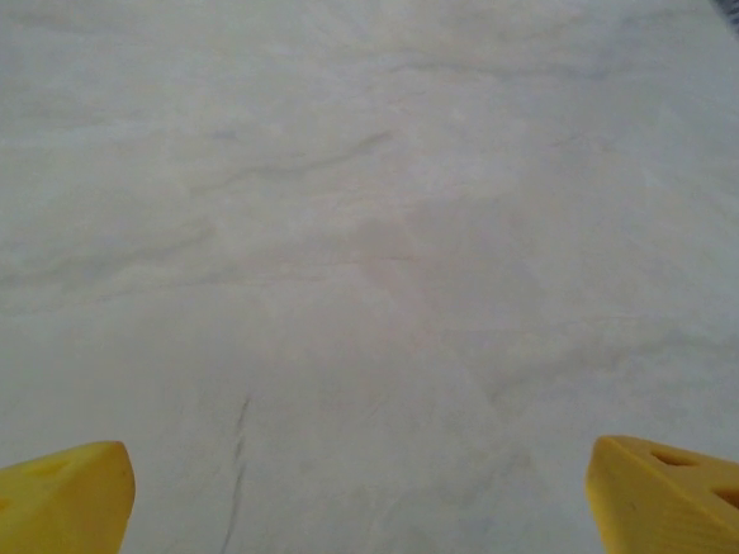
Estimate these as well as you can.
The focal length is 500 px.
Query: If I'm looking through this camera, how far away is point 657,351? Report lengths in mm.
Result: Approximately 191mm.
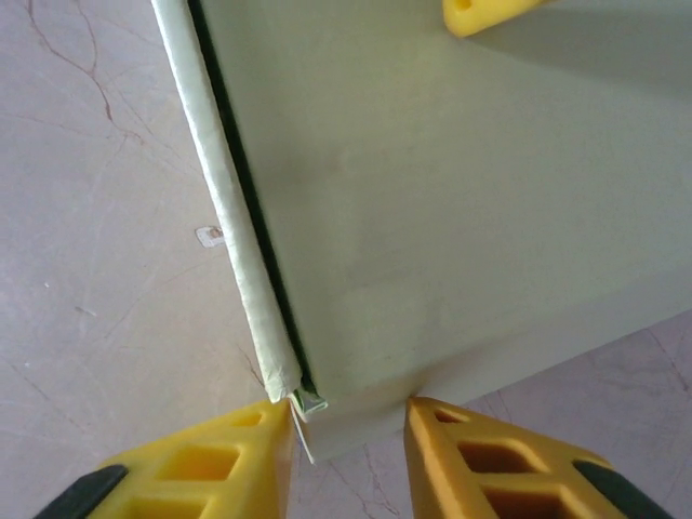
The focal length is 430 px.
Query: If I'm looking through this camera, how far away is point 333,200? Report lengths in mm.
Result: Approximately 77mm.
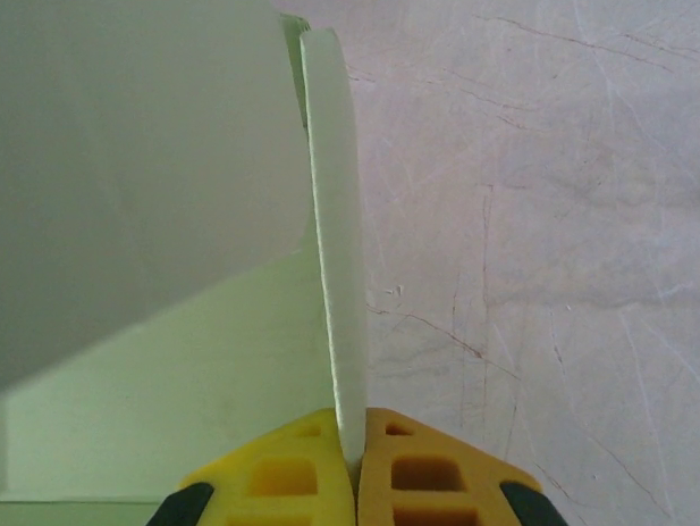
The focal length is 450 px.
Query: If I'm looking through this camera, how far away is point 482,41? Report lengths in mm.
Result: Approximately 172mm.
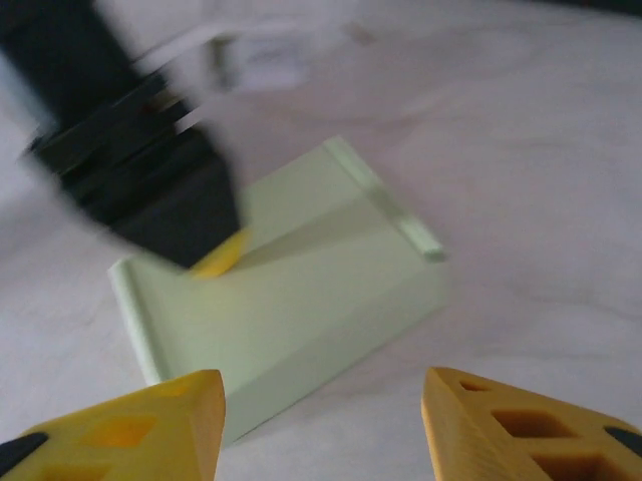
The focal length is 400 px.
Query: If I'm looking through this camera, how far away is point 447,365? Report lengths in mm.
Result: Approximately 208mm.
